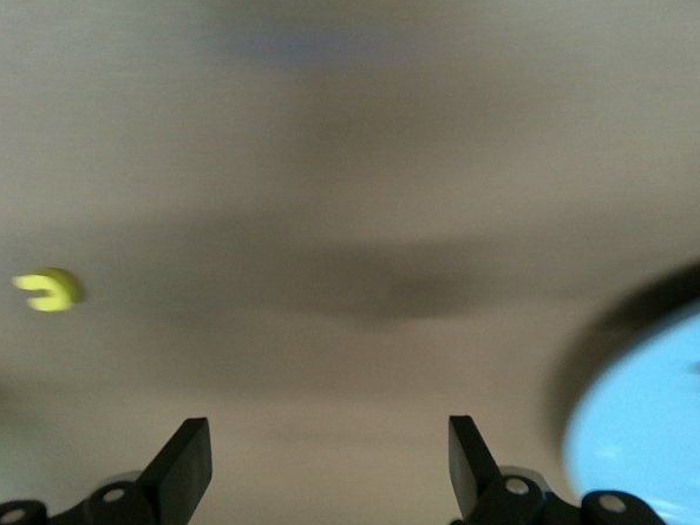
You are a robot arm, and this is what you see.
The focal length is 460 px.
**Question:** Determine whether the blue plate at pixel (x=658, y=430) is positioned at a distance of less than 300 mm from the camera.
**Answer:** Yep

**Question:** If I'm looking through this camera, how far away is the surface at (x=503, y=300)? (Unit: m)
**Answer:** 0.207 m

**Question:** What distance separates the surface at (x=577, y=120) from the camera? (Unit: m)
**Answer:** 0.160 m

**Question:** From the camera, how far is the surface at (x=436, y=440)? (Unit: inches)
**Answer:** 10.5 in

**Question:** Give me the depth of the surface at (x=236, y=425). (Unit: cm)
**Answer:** 29.5 cm

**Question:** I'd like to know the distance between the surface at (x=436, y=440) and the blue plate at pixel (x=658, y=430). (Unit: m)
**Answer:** 0.115 m

